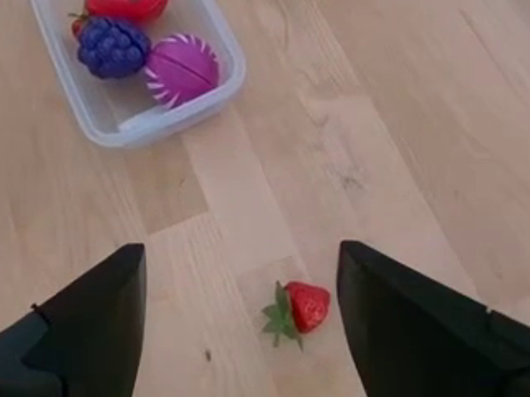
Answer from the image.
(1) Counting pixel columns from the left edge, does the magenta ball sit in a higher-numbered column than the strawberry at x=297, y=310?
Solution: no
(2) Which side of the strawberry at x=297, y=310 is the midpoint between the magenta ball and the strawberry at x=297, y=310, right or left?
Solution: left
